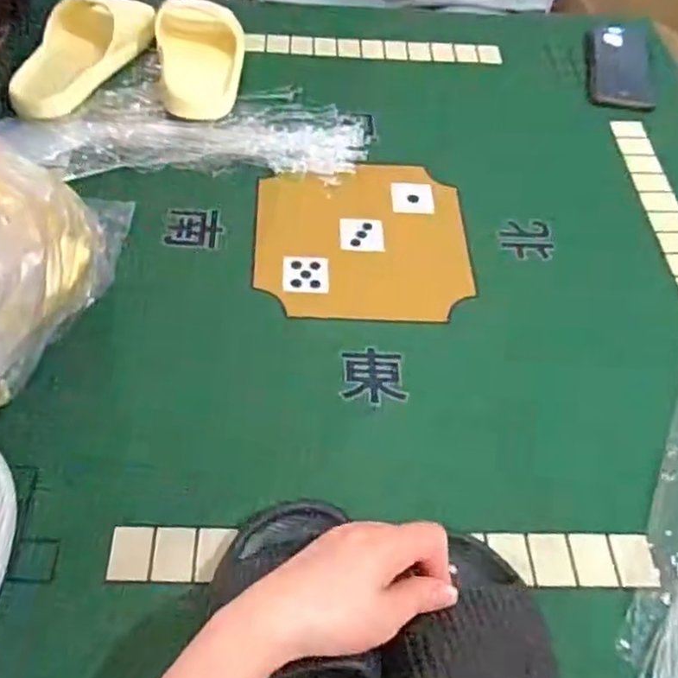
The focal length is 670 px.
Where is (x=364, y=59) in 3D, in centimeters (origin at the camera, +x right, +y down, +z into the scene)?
(3.4, -37.5, 91.0)

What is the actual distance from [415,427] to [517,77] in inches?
21.81

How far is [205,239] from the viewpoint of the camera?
0.678m

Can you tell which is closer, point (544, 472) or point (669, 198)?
point (544, 472)

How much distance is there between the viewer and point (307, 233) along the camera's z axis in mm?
689

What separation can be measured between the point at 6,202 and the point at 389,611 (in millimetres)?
346

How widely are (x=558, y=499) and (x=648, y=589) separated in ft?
0.281

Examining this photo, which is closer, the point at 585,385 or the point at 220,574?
the point at 220,574

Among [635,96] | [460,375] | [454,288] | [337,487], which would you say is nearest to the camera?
[337,487]

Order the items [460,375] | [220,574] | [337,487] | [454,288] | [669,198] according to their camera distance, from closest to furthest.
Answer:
[220,574] → [337,487] → [460,375] → [454,288] → [669,198]

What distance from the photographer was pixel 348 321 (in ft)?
2.079

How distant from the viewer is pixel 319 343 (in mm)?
610

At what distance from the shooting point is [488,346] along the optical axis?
2.065 feet

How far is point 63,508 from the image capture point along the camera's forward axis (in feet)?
1.629

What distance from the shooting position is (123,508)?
506 mm

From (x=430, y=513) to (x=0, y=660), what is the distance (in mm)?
319

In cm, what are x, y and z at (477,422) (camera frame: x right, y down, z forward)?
(11.6, 7.1, 57.8)

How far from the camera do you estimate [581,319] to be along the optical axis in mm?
658

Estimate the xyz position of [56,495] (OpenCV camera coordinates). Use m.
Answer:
(-0.214, 0.118, 0.500)

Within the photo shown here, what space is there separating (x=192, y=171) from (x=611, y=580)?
1.806 feet

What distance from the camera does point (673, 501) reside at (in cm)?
53.5

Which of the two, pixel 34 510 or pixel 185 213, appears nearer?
pixel 34 510

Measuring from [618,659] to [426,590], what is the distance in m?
0.168
